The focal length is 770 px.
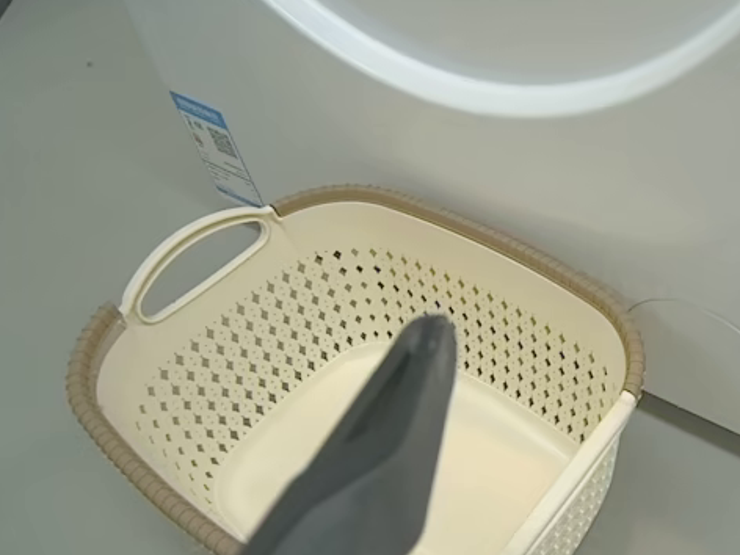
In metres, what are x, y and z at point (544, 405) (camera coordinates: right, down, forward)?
(0.107, 0.080, 0.476)

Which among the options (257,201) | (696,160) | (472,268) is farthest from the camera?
(257,201)

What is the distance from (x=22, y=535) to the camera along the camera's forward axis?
1.716 ft

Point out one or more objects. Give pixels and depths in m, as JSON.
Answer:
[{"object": "washing machine", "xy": [671, 96], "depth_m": 0.311}]

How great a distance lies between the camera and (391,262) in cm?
51.1

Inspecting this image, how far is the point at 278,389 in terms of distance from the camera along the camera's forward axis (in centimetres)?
53.7

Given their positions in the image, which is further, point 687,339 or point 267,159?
point 267,159

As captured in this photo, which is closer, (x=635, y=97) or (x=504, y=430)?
(x=635, y=97)

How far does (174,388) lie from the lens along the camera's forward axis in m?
0.482

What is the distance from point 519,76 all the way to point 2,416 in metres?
0.425

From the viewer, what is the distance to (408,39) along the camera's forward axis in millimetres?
427

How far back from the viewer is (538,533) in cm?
30.5

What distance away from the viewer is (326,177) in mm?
549

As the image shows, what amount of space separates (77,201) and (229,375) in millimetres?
326

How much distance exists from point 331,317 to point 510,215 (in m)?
0.160

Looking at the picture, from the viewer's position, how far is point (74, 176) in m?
0.789

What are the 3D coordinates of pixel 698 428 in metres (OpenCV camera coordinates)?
(0.201, 0.095, 0.456)

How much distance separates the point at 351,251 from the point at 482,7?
0.634ft
